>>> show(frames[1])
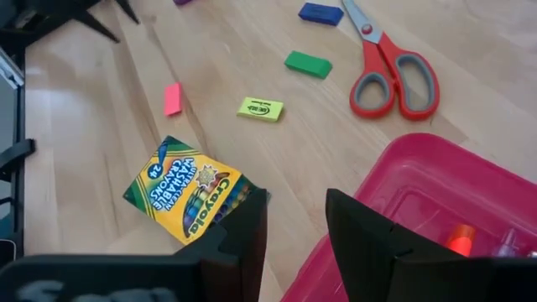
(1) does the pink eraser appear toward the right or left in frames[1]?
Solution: left
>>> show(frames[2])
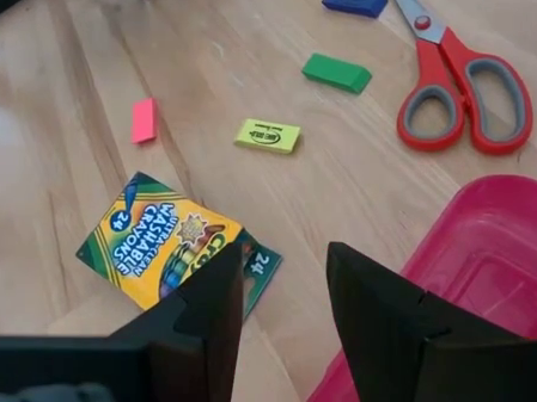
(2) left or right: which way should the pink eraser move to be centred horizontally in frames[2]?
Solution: right
